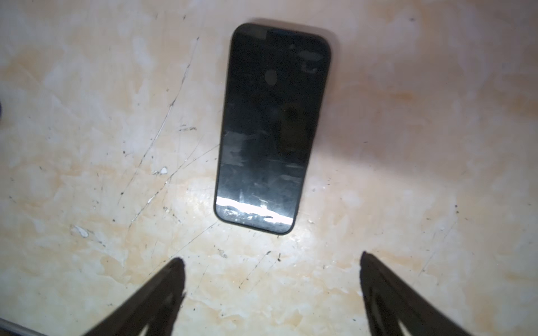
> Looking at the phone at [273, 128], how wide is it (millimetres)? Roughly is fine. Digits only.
75
